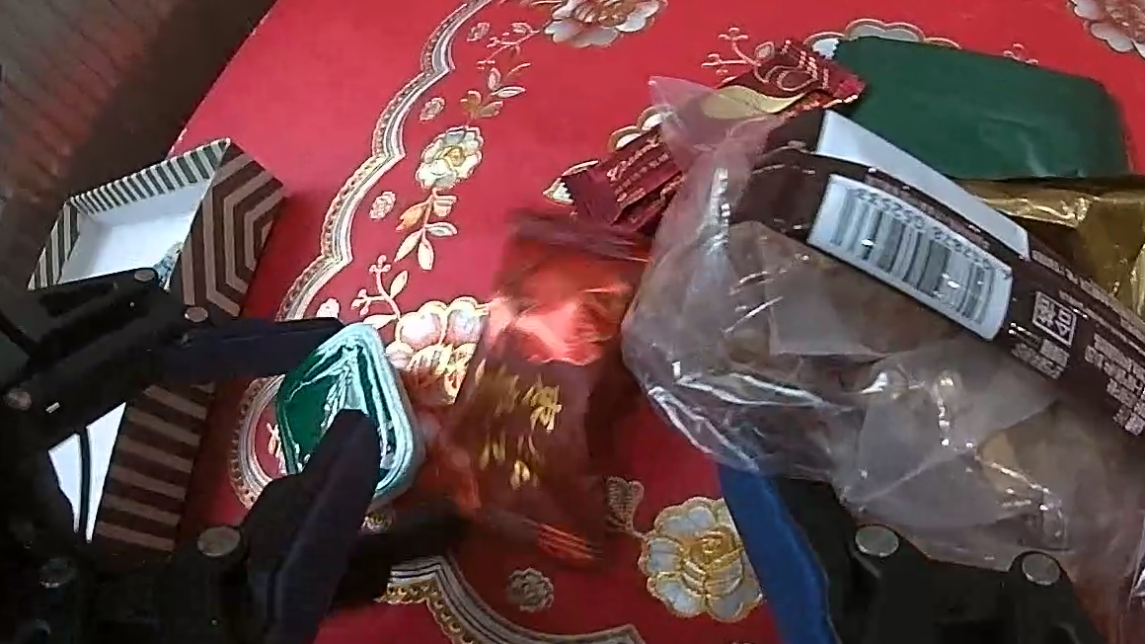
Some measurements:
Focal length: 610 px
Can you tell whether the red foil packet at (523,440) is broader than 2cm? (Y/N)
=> Y
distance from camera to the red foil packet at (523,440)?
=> about 12.6cm
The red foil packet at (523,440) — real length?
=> about 7.7cm
